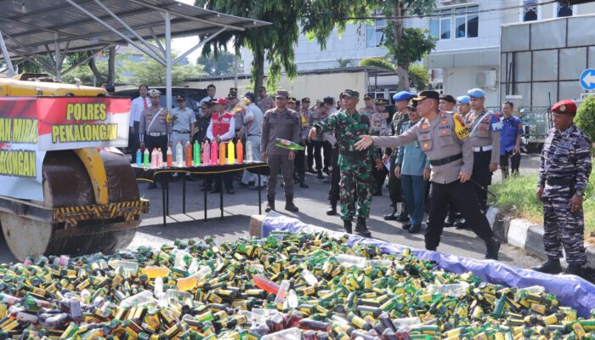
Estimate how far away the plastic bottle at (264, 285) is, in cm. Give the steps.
Edge pixels: (253, 278), (278, 291)
Physical size ≈ 21.5 cm
Size in pixels = √((278 − 253)² + (291 − 278)²) = 28 px
Focal length ≈ 690 px
Depth = focal length × physical size ÷ size in pixels = 690 × 21.5 ÷ 28 = 529.8 cm
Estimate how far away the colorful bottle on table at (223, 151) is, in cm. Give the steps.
Edge pixels: (222, 141), (222, 164)
Physical size ≈ 34.2 cm
Size in pixels = 164 − 141 = 23 px
Depth = focal length × physical size ÷ size in pixels = 690 × 34.2 ÷ 23 = 1026.0 cm
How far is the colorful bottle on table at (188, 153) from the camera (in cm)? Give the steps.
Edge pixels: (189, 141), (189, 166)
Physical size ≈ 37.4 cm
Size in pixels = 166 − 141 = 25 px
Depth = focal length × physical size ÷ size in pixels = 690 × 37.4 ÷ 25 = 1032.2 cm
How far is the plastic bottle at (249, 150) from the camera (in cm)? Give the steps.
Edge pixels: (248, 140), (249, 161)
Physical size ≈ 32.6 cm
Size in pixels = √((249 − 248)² + (161 − 140)²) = 21 px
Depth = focal length × physical size ÷ size in pixels = 690 × 32.6 ÷ 21 = 1071.1 cm
